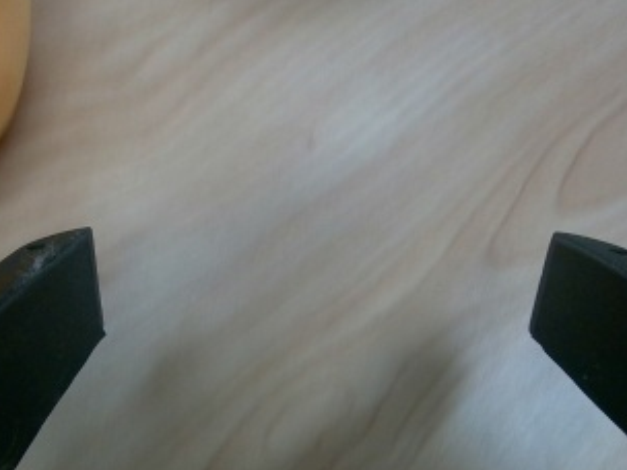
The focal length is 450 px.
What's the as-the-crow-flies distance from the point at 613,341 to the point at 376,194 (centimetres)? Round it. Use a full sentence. Measured point to point, the point at 613,341 and the point at 376,194 are 7 centimetres apart.
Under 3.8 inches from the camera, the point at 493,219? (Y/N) N
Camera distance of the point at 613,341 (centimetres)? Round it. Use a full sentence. In this image, the depth of the point at 613,341 is roughly 8 centimetres.
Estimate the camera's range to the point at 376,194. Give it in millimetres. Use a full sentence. In this image, the depth of the point at 376,194 is roughly 133 millimetres.
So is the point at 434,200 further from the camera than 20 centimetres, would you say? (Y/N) N
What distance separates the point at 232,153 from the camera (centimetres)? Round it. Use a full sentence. Seen from the camera, the point at 232,153 lies at a depth of 13 centimetres.
